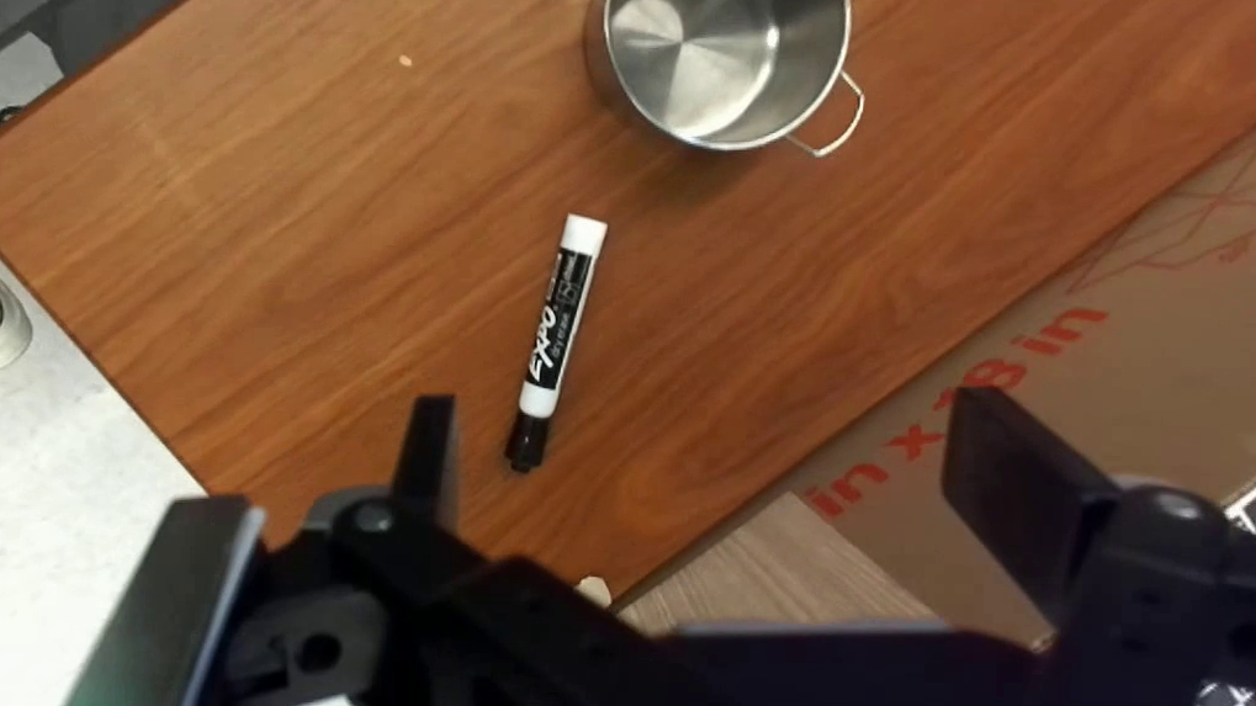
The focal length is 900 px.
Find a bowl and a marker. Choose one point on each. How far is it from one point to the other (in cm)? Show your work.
Bowl: at (721, 24), depth ~ 39.3 cm
Marker: at (558, 319), depth ~ 40.1 cm
Gap across the image ~ 14.7 cm
Depth gap = 40.1 - 39.3 = 0.8 cm
Distance = sqrt(gap across the image**2 + depth gap**2) = sqrt(14.7**2 + 0.8**2) = 14.7 cm
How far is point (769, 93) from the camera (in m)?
0.395
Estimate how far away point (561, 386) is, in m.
0.416
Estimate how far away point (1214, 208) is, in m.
0.412
